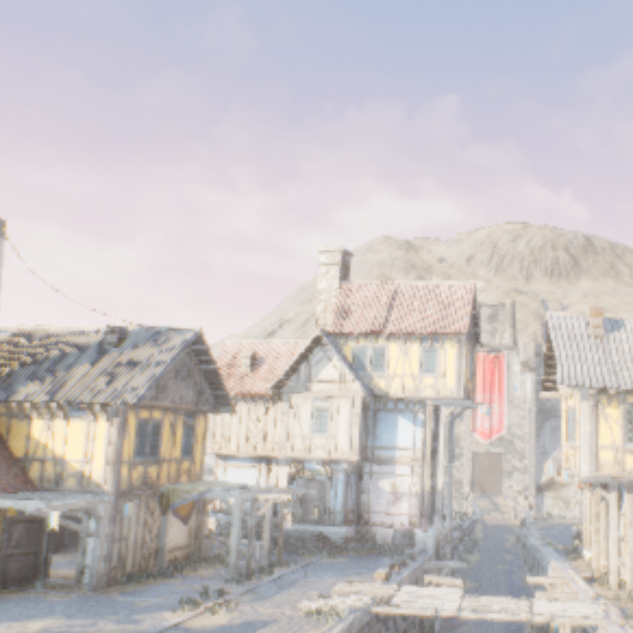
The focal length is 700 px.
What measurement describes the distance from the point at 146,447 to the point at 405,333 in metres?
12.5

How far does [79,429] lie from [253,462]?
41.8 ft

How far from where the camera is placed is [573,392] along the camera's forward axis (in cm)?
2409

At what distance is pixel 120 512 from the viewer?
2449 cm

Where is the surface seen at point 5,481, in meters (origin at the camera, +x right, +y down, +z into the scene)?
(-9.49, 5.32, 24.03)

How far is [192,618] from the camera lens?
65.1ft

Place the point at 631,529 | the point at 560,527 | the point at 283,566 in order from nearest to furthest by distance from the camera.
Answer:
the point at 631,529 < the point at 283,566 < the point at 560,527

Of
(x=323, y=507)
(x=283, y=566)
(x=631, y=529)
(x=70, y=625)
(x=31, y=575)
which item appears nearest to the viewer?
(x=70, y=625)

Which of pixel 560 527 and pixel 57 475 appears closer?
pixel 57 475

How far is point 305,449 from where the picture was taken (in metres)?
33.1

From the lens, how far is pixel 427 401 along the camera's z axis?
105ft

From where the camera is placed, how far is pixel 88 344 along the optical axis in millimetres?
27853

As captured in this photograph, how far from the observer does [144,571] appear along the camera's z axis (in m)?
25.8

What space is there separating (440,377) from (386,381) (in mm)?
2601

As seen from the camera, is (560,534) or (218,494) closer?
(218,494)

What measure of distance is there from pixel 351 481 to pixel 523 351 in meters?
37.3

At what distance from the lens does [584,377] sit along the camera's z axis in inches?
893

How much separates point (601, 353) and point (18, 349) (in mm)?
21589

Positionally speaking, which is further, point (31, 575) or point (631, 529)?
point (31, 575)

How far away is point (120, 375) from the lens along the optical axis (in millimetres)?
25418

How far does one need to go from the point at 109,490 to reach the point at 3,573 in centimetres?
385

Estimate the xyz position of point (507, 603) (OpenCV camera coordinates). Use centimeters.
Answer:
(581, 870, 2006)

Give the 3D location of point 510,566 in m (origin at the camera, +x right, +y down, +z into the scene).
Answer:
(10.74, 13.88, 36.68)
